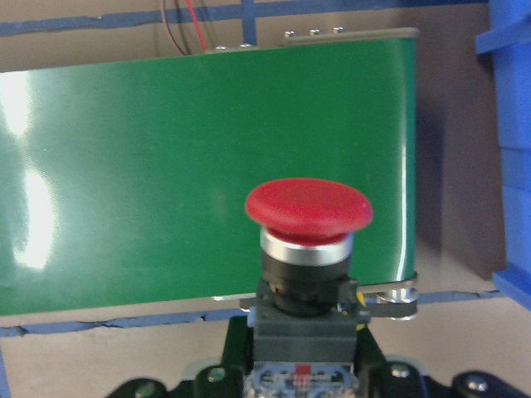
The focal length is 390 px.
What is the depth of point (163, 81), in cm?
22.3
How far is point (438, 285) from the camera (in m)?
0.327
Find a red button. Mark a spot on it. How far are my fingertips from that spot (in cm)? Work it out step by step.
Where the fingertips would meet: at (295, 337), depth ≈ 16.0 cm
Red button: at (303, 211), depth ≈ 12.1 cm
Forward = object depth − fingertip depth = 12.1 − 16.0 = -3.9 cm
Right of the fingertips ≈ 0.0 cm
Down from the fingertips ≈ -5.4 cm
Straight-line distance = √(forward² + right² + down²) = √((-3.9)² + 0.0² + (-5.4)²) = 6.7 cm
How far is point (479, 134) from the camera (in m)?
0.302
